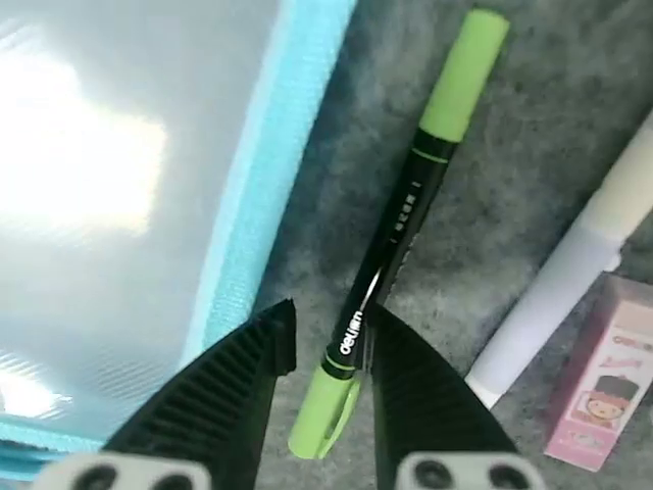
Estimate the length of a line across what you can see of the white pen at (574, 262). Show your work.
Real size ≈ 1.2 cm
Opposite edges: (555, 248), (596, 278)
Size in pixels = sqrt((596 - 555)^2 + (278 - 248)^2) = 51 px
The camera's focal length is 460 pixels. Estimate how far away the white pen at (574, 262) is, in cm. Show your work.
Depth = focal length * real size / size in pixels = 460 * 1.2 / 51 = 10.8 cm
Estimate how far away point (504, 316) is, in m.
0.14
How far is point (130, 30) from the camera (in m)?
0.10
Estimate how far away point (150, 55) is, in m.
0.10
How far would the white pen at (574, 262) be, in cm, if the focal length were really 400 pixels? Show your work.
Depth = focal length * real size / size in pixels = 400 * 1.2 / 51 = 9.4 cm
